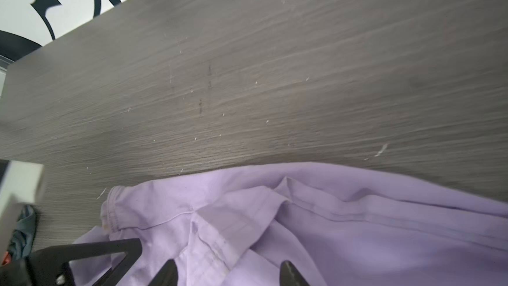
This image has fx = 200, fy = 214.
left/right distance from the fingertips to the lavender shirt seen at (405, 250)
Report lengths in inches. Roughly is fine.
Something like 5 inches to the right.
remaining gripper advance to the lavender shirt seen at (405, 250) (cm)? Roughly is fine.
The lavender shirt seen at (405, 250) is 4 centimeters ahead.
